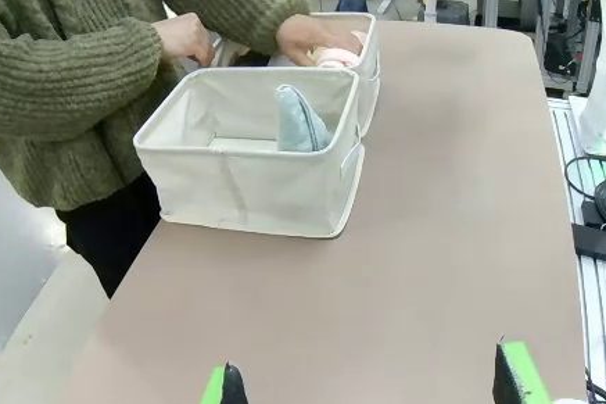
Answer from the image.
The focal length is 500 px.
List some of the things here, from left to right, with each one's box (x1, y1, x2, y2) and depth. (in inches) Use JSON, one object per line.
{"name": "white fabric storage bin", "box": [135, 68, 363, 237], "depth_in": 24.3}
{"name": "white fabric storage bin", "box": [269, 12, 381, 135], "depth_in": 31.5}
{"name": "light blue folded cloth", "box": [276, 85, 333, 153], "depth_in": 23.2}

